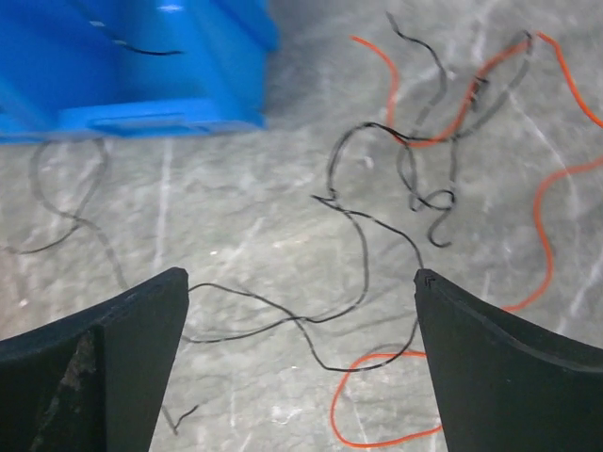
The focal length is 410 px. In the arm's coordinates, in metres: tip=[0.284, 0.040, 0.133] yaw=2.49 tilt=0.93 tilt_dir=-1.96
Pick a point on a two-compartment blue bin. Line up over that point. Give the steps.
Two-compartment blue bin: at (23, 77)
Going straight down, the gripper lands at: (369, 254)
Error right in the picture ≈ -0.198 m
Error up in the picture ≈ 0.112 m
Picture right, in the arm's axes = (cos(yaw), sin(yaw)) = (cos(2.49), sin(2.49)) = (-0.795, 0.606)
Picture up, in the arm's axes = (-sin(yaw), cos(yaw)) = (-0.606, -0.795)
Move = error right * picture right + error up * picture up = -0.198 * (-0.795, 0.606) + 0.112 * (-0.606, -0.795) = (0.090, -0.209) m
Goal = tip + move = (0.284, 0.040) + (0.090, -0.209) = (0.374, -0.169) m
Distance to move = sqrt(0.090^2 + (-0.209)^2) = 0.228 m
Lined up before the move (within 0.02 m)? 0.228 >= 0.02, so no
